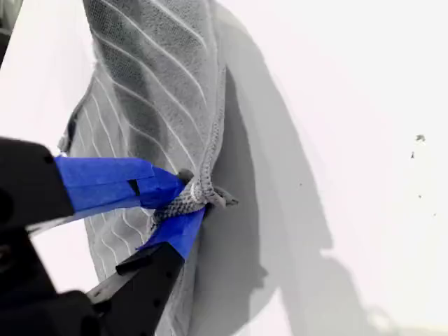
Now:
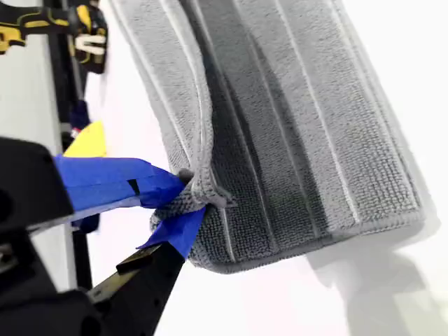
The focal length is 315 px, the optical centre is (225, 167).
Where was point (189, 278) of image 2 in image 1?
out of view
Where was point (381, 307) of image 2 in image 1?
out of view
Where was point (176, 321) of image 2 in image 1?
out of view
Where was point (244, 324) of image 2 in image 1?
out of view
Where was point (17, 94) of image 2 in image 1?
out of view
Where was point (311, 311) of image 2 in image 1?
out of view
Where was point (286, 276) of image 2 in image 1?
out of view
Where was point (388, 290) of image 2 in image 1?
out of view
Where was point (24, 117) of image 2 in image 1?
out of view
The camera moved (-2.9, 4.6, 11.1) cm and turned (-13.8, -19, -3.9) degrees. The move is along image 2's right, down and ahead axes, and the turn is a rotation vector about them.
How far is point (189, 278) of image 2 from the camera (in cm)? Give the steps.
Same point in image 1: out of view, so can't triangulate
Estimated depth: about 30.1 cm
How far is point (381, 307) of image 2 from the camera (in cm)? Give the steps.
Same point in image 1: out of view, so can't triangulate
Estimated depth: about 15.4 cm
